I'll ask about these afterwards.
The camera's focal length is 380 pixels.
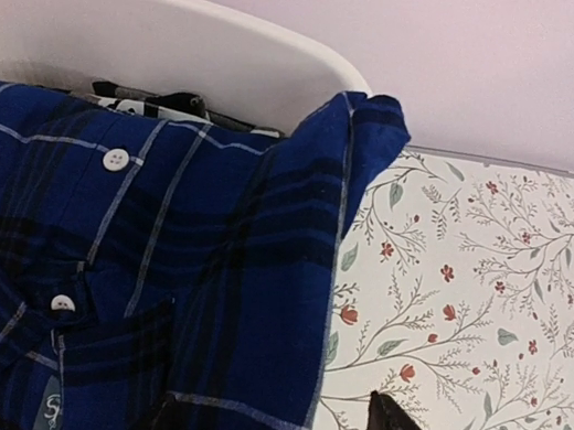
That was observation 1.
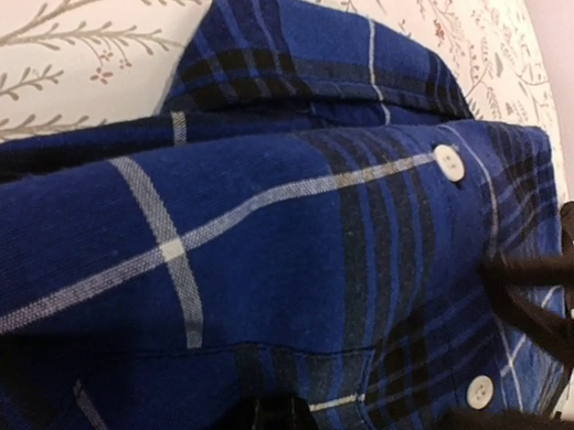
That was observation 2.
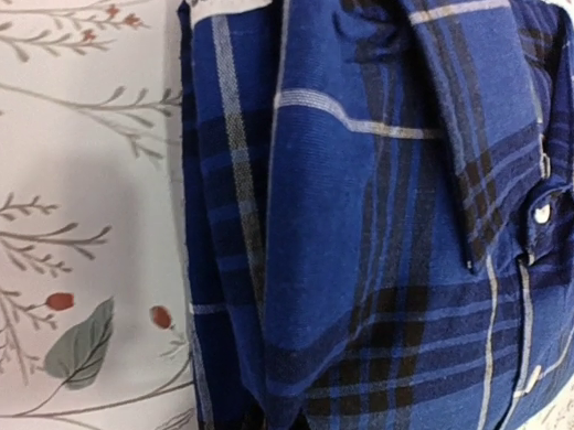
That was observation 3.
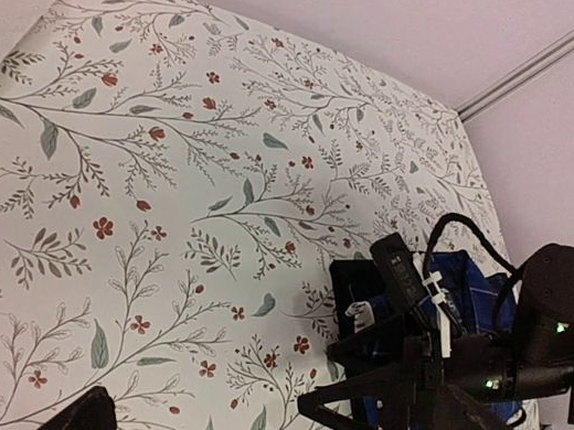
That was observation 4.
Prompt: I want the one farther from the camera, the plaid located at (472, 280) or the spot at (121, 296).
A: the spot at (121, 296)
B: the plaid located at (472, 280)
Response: B

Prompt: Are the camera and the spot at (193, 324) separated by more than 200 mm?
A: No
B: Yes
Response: B

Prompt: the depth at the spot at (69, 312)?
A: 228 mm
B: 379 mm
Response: A

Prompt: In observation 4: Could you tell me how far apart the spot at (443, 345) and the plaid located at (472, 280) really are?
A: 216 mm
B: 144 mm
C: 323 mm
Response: A

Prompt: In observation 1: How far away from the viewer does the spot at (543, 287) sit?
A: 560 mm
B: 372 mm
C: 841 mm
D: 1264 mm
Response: B

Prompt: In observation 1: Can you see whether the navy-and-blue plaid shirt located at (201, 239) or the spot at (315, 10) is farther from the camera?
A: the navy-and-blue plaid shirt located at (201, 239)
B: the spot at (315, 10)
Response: B

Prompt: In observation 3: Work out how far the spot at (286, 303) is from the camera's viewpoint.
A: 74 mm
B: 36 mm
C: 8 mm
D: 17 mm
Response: A

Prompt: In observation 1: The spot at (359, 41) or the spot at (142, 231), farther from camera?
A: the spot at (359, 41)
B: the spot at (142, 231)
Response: A

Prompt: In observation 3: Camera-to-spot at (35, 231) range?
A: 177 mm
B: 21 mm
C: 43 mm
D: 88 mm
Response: D

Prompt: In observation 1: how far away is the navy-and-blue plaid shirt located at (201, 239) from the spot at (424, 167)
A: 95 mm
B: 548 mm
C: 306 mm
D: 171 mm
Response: C

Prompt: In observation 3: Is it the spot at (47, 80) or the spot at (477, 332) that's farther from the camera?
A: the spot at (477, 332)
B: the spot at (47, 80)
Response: A

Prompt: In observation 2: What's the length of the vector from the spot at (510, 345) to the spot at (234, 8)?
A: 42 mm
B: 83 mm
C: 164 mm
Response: C

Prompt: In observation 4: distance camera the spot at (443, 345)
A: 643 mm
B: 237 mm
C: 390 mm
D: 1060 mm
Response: B

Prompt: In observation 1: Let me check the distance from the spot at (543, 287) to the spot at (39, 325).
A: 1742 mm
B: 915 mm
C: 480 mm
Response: C

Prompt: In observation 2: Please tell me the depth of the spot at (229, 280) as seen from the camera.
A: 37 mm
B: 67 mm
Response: B

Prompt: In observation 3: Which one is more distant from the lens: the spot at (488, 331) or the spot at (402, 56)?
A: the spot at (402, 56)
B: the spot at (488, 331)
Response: B

